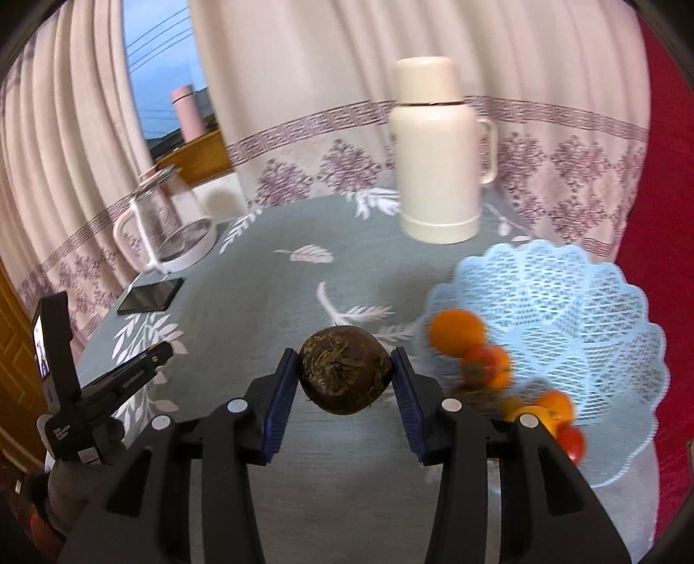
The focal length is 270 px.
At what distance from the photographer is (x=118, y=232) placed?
0.350 m

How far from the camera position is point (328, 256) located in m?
0.362

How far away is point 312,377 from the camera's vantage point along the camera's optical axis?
10.7 cm

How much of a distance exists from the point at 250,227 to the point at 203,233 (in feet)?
0.325

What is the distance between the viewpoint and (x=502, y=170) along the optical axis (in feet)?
1.548

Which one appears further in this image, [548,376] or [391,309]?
[391,309]

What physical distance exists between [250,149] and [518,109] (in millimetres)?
564

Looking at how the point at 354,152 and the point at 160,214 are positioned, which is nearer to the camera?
the point at 160,214

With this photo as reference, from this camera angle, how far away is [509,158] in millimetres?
436

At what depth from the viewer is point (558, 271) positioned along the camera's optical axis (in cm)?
19.5

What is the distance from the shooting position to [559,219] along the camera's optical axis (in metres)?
0.537

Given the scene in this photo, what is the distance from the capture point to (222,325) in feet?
1.008

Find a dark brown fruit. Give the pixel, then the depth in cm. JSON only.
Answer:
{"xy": [345, 375], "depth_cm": 10.3}

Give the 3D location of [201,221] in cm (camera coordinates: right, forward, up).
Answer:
(-28.9, 47.6, 13.2)

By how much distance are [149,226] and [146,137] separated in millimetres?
426

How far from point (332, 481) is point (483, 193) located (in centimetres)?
49.2

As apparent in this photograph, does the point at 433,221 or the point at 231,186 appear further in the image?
the point at 231,186

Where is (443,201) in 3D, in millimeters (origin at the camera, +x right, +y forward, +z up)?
(125, 308, 107)

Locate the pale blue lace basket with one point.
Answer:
(585, 303)
